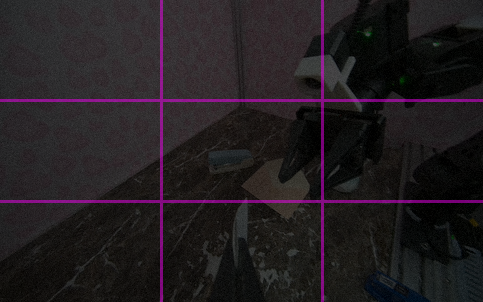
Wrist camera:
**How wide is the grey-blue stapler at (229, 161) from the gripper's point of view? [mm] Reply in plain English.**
68 millimeters wide.

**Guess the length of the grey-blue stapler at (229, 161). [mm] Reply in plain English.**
About 148 millimeters.

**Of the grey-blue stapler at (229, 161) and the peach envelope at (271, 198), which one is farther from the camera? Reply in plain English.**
The grey-blue stapler lies farther out.

